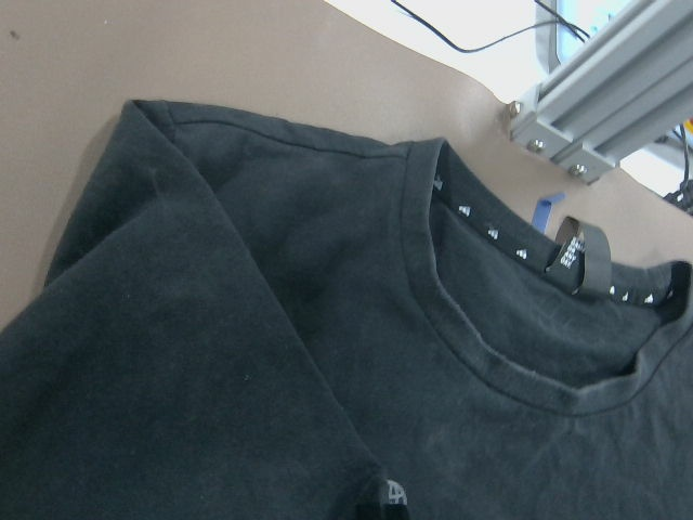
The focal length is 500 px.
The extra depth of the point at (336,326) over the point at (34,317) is five centimetres.
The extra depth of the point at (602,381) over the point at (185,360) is eight centimetres.
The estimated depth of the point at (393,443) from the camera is twenty-two centimetres.
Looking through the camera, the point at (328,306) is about twenty-three centimetres away.
